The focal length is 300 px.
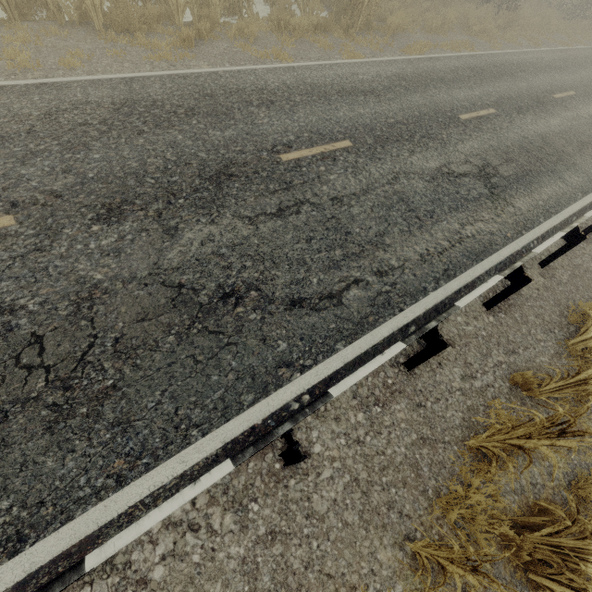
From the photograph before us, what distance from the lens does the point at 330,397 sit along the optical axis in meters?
2.69

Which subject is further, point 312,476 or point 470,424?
point 470,424

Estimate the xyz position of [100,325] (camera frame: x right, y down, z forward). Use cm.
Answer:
(-220, 33, 332)

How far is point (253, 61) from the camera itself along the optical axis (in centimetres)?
805

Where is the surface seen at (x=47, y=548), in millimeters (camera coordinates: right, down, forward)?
(-2017, 2047, 2404)

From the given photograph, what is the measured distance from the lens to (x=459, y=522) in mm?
3221

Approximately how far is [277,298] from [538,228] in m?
5.95

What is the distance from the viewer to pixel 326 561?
282 centimetres

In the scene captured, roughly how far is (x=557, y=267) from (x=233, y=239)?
20.7ft

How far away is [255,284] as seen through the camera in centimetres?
402

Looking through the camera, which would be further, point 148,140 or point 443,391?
point 148,140

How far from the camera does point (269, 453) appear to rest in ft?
10.4

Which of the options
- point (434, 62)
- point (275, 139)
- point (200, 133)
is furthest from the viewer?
point (434, 62)

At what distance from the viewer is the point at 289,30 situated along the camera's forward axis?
386 inches

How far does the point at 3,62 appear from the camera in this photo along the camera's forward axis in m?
5.90

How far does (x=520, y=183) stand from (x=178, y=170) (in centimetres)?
749

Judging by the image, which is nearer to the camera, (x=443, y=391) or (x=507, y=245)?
(x=443, y=391)

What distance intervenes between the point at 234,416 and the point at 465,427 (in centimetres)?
293

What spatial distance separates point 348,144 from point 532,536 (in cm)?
664

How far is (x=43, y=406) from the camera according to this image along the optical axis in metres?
2.84

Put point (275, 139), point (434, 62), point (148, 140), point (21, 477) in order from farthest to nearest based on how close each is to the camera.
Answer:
point (434, 62) → point (275, 139) → point (148, 140) → point (21, 477)

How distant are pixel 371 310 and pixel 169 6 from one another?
1116cm

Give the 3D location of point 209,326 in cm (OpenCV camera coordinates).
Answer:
(-105, 38, 359)
